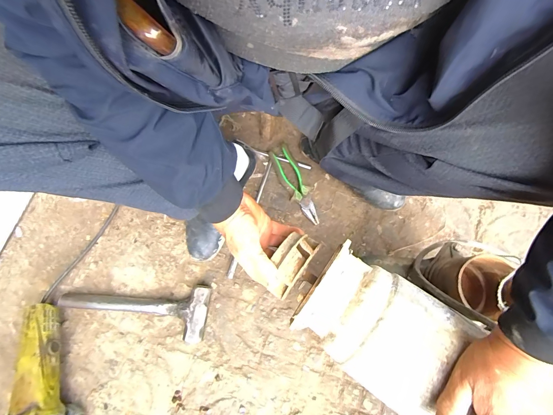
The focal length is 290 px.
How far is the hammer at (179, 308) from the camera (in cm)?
58.3
